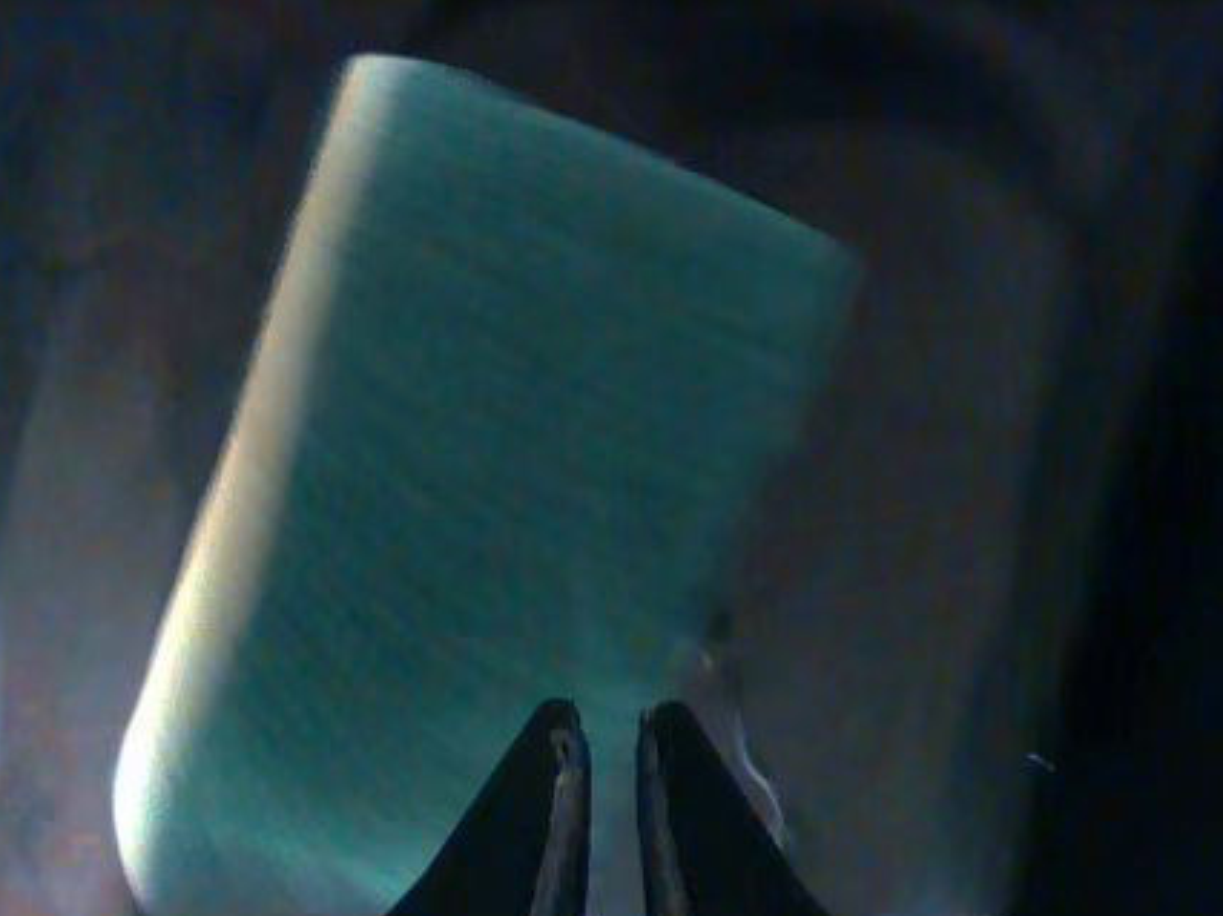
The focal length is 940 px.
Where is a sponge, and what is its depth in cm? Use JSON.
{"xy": [552, 323], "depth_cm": 13.8}
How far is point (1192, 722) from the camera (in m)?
0.15
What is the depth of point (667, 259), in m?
0.14
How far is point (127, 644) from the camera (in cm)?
13.8
